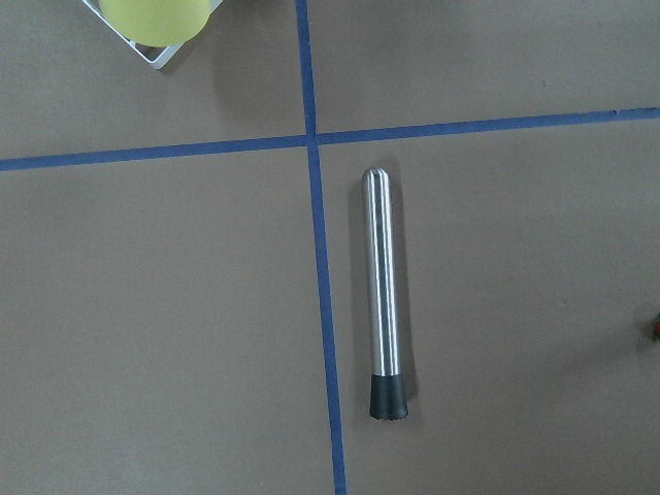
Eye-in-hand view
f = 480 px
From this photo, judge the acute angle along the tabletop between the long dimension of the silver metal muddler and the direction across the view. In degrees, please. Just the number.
89
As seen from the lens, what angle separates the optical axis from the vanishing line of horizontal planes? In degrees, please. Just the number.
89
